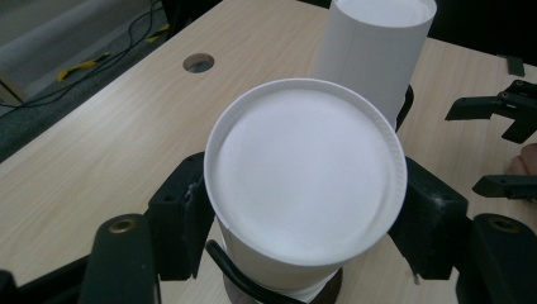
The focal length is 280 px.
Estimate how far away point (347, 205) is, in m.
0.073
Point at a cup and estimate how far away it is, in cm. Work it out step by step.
Position in the image: (304, 167)
Edges: (232, 103), (363, 250)
Span in the image = √((363 − 232)² + (250 − 103)²) = 197 px
True span ≈ 5.2 cm
Depth = focal length × true span ÷ span in the image = 280 × 5.2 ÷ 197 = 7.4 cm
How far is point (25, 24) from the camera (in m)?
1.228
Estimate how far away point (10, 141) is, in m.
1.210
